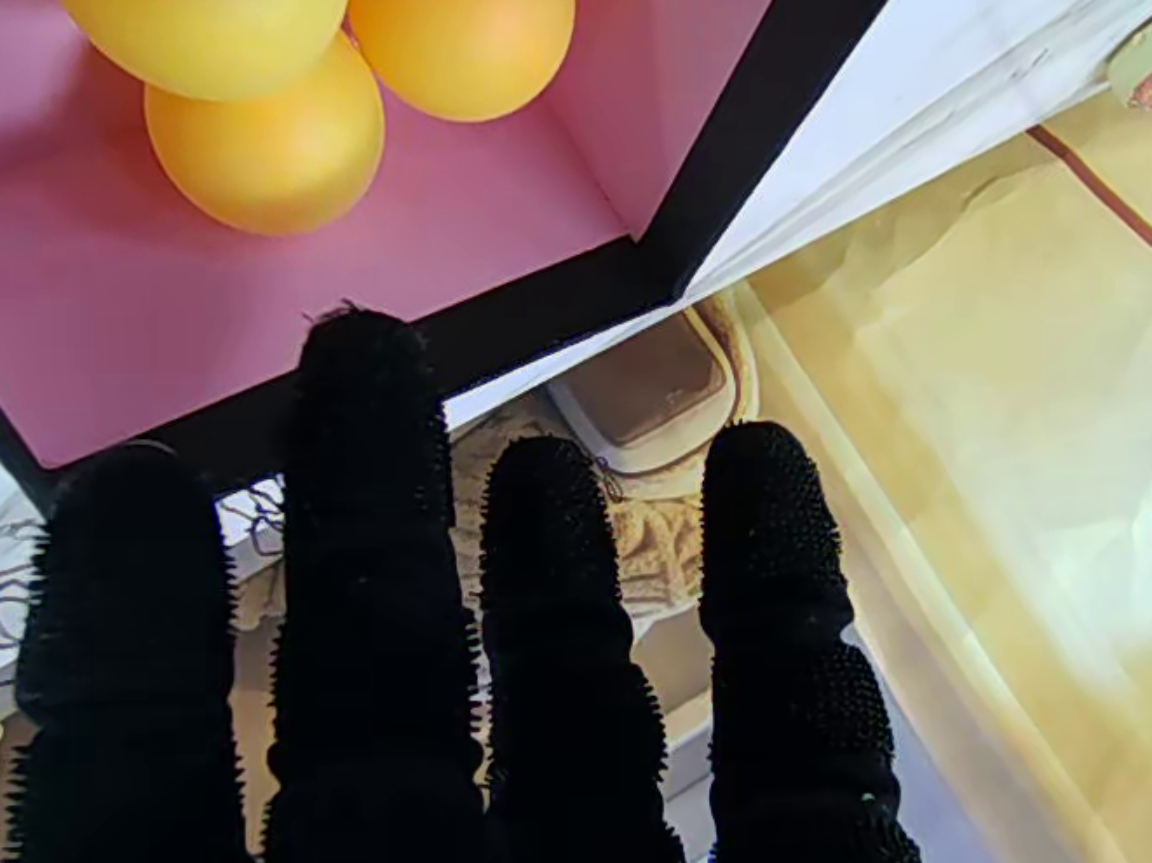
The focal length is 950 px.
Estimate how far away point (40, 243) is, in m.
0.166
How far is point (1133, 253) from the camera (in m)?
0.604
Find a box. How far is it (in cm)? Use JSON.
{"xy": [103, 318], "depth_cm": 16.6}
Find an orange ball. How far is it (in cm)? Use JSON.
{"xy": [267, 156], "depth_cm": 15.4}
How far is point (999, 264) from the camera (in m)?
0.598
